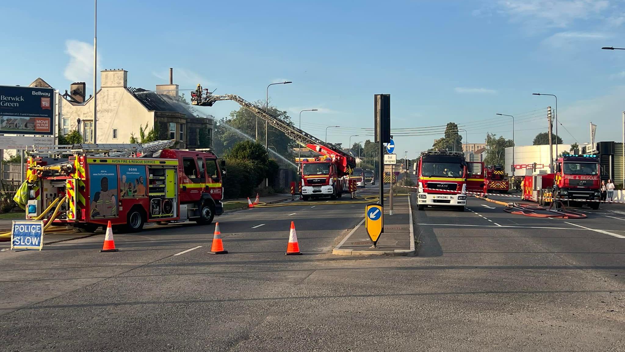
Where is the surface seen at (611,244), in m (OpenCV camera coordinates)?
(8.09, 1.85, 16.09)

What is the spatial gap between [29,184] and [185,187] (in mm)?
5574

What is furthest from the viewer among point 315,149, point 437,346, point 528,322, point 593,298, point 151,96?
point 151,96

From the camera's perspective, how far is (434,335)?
21.8 ft

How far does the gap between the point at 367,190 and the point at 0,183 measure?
173 feet

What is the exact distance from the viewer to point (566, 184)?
33.8 meters

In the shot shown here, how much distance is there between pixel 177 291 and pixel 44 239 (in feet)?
32.3

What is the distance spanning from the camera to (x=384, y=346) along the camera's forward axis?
243 inches

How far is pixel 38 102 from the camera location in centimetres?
2892

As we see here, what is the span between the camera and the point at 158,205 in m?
20.3

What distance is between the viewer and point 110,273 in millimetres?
10953

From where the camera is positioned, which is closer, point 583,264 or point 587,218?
point 583,264

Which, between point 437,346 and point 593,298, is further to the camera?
point 593,298

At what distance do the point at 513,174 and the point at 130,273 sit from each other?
74.5 meters

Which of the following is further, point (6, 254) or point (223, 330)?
point (6, 254)

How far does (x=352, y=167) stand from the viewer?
48969 mm

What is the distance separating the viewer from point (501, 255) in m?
13.5

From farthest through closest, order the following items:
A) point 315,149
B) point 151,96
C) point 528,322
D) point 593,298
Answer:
1. point 151,96
2. point 315,149
3. point 593,298
4. point 528,322

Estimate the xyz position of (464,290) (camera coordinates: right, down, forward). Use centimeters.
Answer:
(240, 180, 937)

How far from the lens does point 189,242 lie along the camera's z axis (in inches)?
646

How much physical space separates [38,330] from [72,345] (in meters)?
0.85

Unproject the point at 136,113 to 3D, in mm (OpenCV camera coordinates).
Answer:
(-16119, -5680, 54312)

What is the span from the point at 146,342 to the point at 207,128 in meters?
53.0
